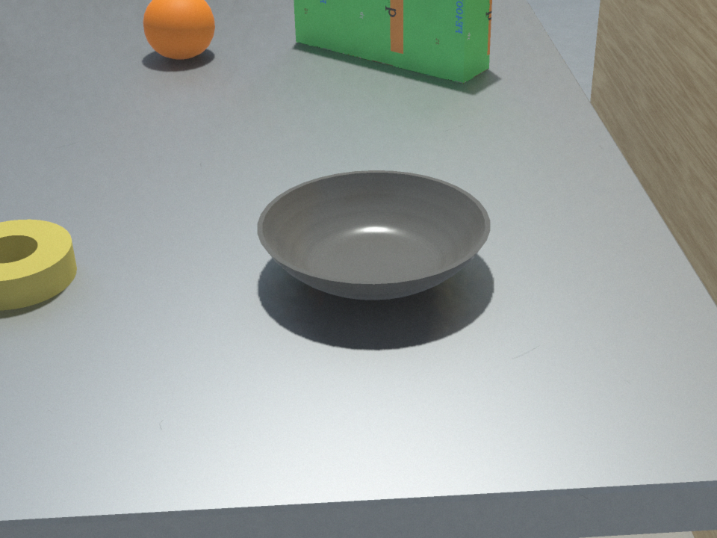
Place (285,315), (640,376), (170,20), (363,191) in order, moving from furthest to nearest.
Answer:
1. (170,20)
2. (363,191)
3. (285,315)
4. (640,376)

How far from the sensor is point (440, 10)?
2.783 feet

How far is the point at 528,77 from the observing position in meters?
0.876

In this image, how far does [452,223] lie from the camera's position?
637 mm

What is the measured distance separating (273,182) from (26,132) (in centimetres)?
21.1

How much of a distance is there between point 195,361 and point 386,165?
24.7cm

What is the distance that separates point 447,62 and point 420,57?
0.084 feet

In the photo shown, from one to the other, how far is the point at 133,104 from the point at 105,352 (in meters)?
0.336

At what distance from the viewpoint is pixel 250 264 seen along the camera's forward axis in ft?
2.077

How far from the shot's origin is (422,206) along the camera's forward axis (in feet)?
2.146

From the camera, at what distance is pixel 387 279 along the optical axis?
0.608 metres

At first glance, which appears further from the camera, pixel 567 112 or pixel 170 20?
pixel 170 20

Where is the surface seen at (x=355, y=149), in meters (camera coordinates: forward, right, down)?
(0.765, -0.002, -0.085)

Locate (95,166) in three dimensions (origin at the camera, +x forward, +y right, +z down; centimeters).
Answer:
(75.1, -18.4, -7.2)

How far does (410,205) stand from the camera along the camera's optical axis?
0.657 meters

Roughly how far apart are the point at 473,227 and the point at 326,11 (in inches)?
14.68

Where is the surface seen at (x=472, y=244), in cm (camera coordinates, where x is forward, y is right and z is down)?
(60.6, 6.4, -1.4)

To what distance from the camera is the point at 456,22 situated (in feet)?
2.766

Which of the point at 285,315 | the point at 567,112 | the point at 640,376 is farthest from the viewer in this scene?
the point at 567,112

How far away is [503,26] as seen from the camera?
98.3cm

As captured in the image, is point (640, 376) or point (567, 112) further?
point (567, 112)

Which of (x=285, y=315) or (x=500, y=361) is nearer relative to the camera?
(x=500, y=361)

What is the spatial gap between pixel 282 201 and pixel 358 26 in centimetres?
31.8
